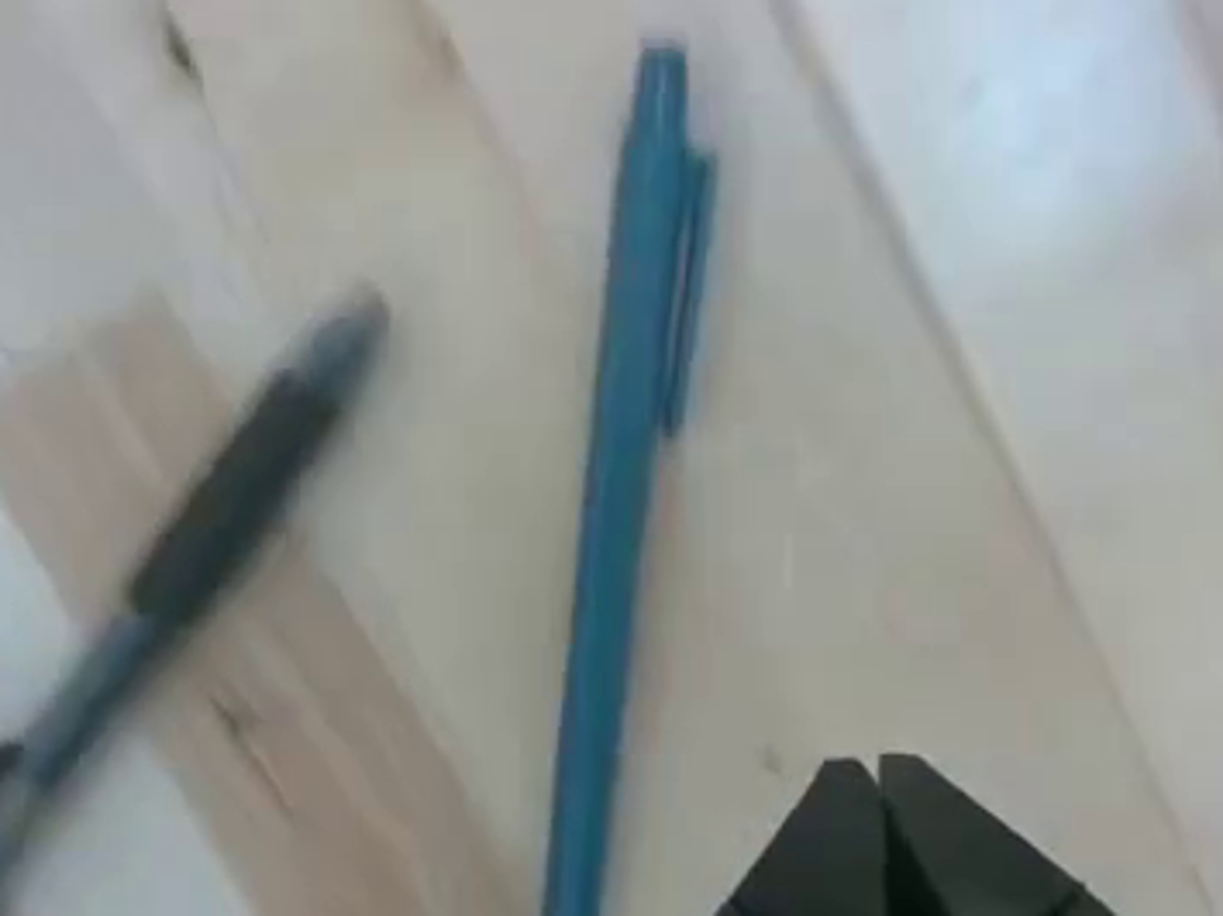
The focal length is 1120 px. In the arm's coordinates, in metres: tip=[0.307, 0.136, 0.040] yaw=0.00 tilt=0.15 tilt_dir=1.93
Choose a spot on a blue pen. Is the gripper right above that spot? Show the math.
Blue pen: at (614, 501)
Spot straight below the gripper: (840, 654)
Error right in the image ~ -0.032 m
Error up in the image ~ 0.022 m
Image right, in the arm's axes = (cos(yaw), sin(yaw)) = (cos(0.00), sin(0.00)) = (1.000, 0.000)
Image up, in the arm's axes = (-sin(yaw), cos(yaw)) = (0.000, 1.000)
Move = error right * image right + error up * image up = -0.032 * (1.000, 0.000) + 0.022 * (0.000, 1.000) = (-0.032, 0.022) m
Goal = tip + move = (0.307, 0.136) + (-0.032, 0.022) = (0.275, 0.158) m
Length of the move = sqrt((-0.032)**2 + 0.022**2) = 0.039 m
Lined up (within 0.02 m)? 0.039 >= 0.02, so no
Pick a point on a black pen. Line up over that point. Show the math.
Black pen: at (105, 673)
Spot straight below the gripper: (840, 654)
Error right in the image ~ -0.109 m
Error up in the image ~ -0.004 m
Image right, in the arm's axes = (cos(yaw), sin(yaw)) = (cos(0.00), sin(0.00)) = (1.000, 0.000)
Image up, in the arm's axes = (-sin(yaw), cos(yaw)) = (0.000, 1.000)
Move = error right * image right + error up * image up = -0.109 * (1.000, 0.000) + (-0.004) * (0.000, 1.000) = (-0.109, -0.004) m
Goal = tip + move = (0.307, 0.136) + (-0.109, -0.004) = (0.198, 0.132) m
Length of the move = sqrt((-0.109)**2 + (-0.004)**2) = 0.109 m
Lined up to begin with (within 0.02 m)? 0.109 >= 0.02, so no
